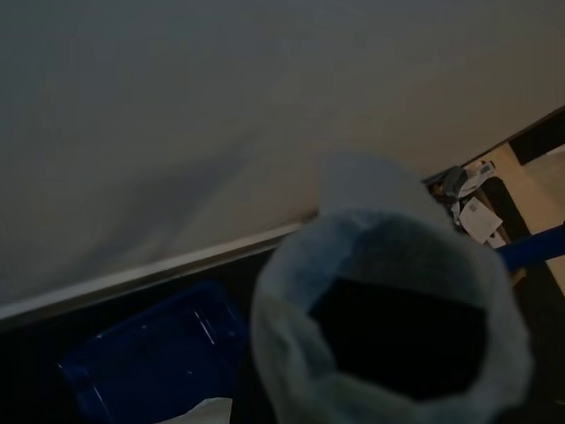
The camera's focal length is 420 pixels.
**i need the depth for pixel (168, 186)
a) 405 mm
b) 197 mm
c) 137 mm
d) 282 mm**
a) 405 mm

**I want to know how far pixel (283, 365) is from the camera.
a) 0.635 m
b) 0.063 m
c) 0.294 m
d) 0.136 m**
b) 0.063 m

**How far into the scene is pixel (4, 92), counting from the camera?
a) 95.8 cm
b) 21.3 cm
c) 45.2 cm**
b) 21.3 cm

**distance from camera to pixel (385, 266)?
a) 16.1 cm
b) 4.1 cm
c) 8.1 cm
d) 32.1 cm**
c) 8.1 cm

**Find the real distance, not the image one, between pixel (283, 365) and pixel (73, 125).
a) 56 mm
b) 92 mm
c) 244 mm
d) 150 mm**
c) 244 mm

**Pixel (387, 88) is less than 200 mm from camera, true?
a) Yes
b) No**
b) No

